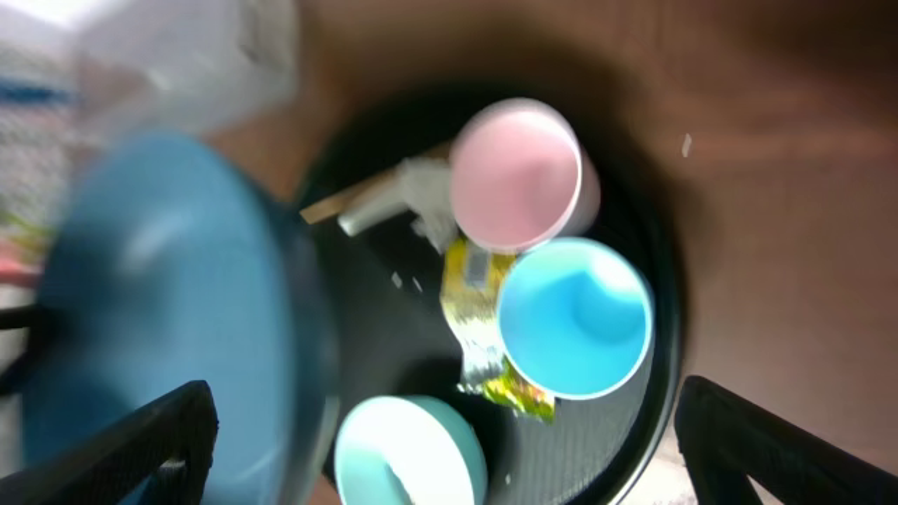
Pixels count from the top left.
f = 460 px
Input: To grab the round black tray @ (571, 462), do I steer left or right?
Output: right
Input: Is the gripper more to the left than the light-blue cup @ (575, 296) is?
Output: yes
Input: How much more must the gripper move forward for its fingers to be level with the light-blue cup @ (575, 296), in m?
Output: 0.187 m
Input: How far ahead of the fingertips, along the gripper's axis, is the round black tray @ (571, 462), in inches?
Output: 5.7 in
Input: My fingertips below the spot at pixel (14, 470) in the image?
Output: no
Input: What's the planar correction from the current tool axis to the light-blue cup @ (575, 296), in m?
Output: right 0.084 m, down 0.080 m
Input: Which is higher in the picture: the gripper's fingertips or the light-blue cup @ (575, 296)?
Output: the light-blue cup @ (575, 296)
